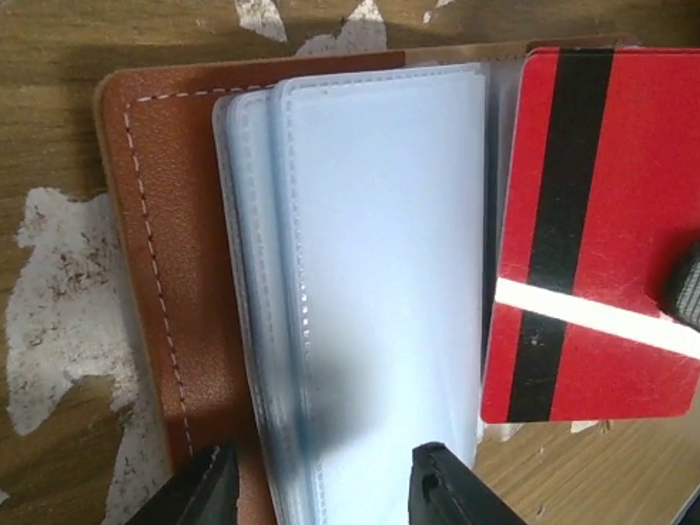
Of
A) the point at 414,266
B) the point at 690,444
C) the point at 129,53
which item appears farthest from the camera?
the point at 690,444

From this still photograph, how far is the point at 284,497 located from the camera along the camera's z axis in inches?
3.80

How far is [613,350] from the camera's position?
0.438ft

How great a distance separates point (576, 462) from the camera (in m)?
0.219

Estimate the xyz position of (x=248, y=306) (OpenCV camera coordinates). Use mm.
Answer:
(-15, 7, 84)

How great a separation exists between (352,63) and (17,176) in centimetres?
5.7

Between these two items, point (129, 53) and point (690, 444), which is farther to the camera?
point (690, 444)

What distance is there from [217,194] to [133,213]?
0.013 metres

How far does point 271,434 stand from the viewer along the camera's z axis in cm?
9.2

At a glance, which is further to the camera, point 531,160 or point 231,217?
point 531,160

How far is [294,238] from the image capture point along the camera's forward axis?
0.085 meters

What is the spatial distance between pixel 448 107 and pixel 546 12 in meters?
0.064

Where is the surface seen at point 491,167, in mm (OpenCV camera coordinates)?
(29, -20, 119)

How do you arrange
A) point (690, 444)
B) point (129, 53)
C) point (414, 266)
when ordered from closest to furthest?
point (129, 53), point (414, 266), point (690, 444)

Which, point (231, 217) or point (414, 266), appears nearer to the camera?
point (231, 217)

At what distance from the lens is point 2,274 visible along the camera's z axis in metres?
0.069

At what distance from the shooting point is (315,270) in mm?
89

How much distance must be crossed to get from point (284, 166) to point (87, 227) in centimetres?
2.9

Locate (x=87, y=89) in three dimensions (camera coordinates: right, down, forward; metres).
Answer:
(-0.035, -0.023, 0.072)

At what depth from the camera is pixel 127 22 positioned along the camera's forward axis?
0.074 meters

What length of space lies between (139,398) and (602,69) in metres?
0.104

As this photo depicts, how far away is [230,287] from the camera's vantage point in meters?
0.086
